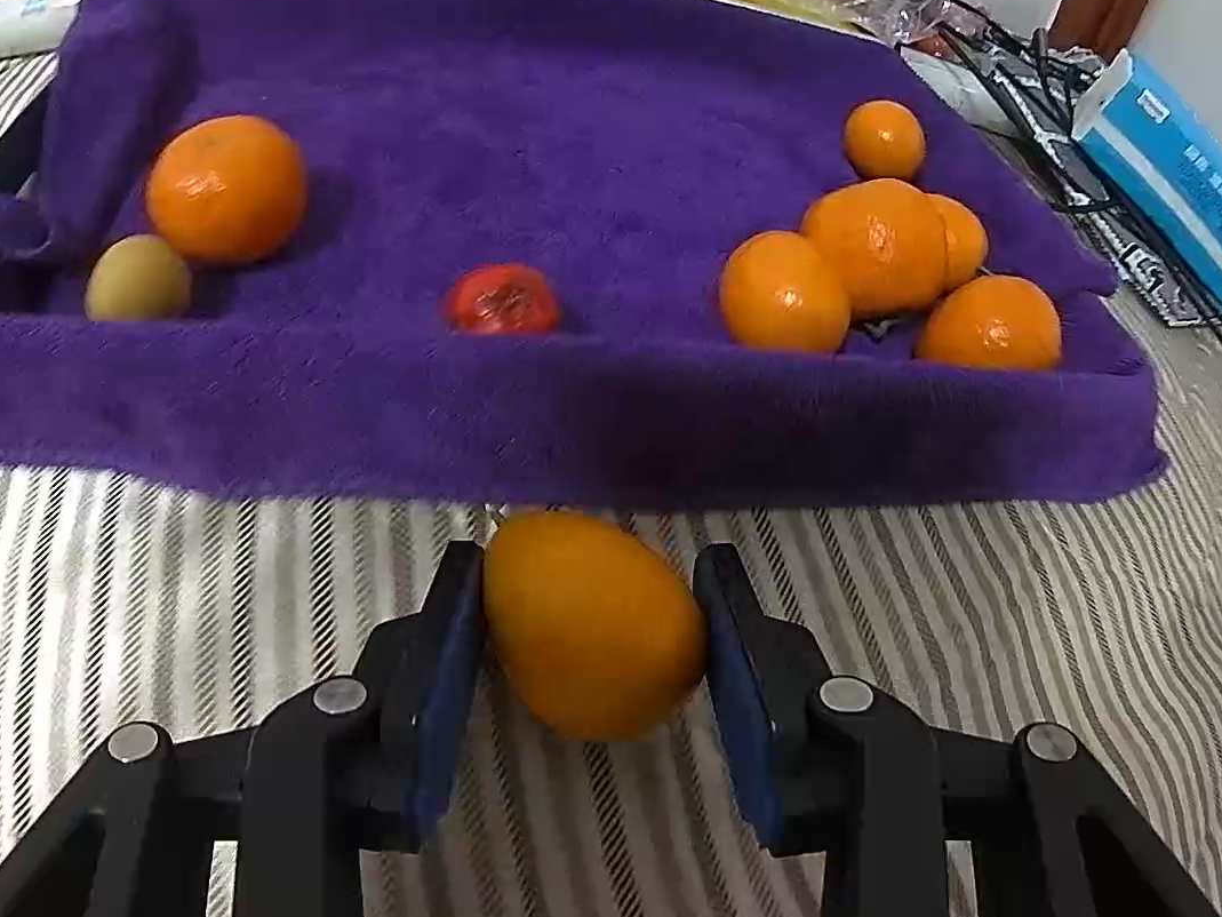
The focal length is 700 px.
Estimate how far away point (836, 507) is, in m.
0.158
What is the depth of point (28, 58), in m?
0.225
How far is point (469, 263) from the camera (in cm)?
17.8
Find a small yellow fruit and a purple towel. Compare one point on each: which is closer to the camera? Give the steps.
Small yellow fruit: pixel (591, 624), depth ≈ 9.8 cm
Purple towel: pixel (604, 134), depth ≈ 23.2 cm
Compare the depths: 9.8 < 23.2
Answer: small yellow fruit
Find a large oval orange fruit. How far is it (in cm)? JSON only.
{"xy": [230, 190], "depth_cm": 14.5}
